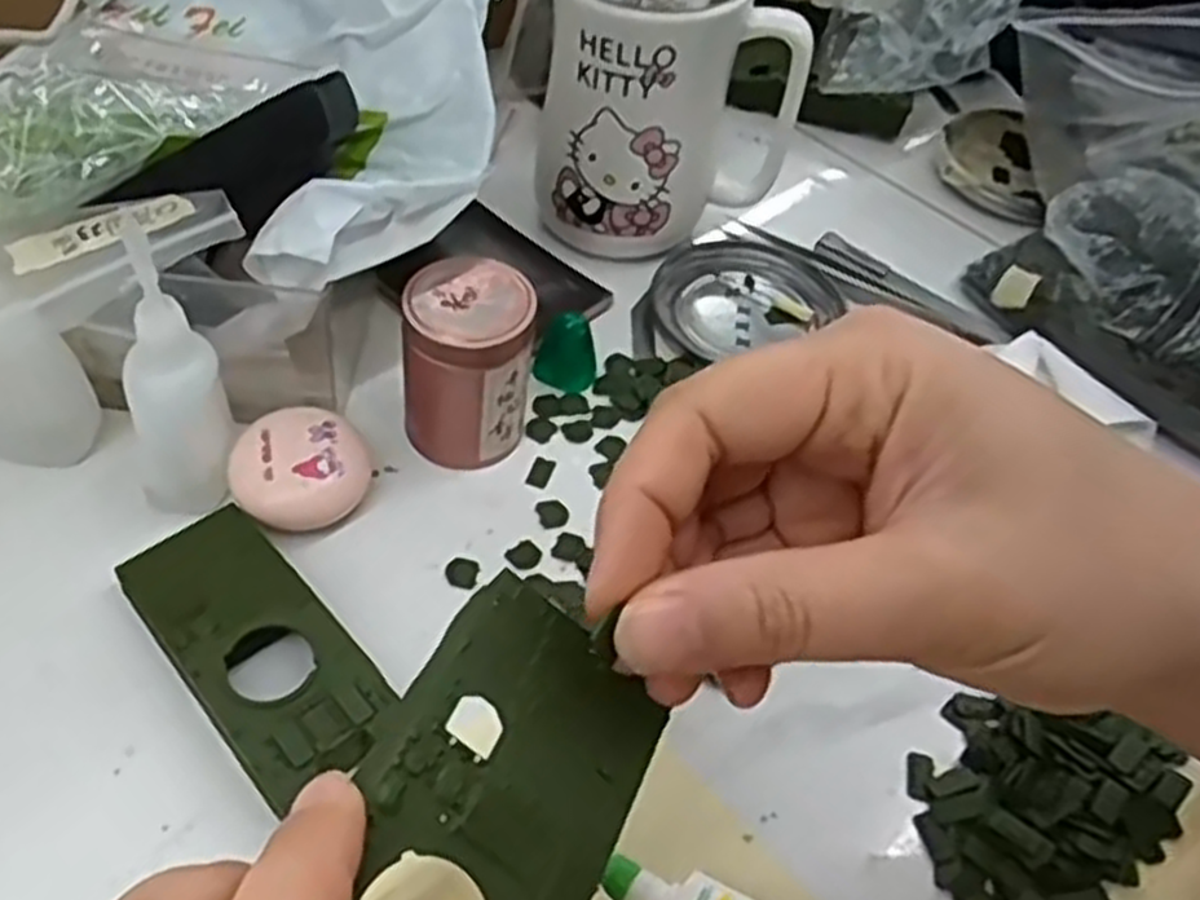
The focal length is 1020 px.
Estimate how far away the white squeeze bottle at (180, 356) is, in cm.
32.6
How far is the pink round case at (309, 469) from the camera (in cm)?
35.8
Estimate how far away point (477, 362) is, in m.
0.344
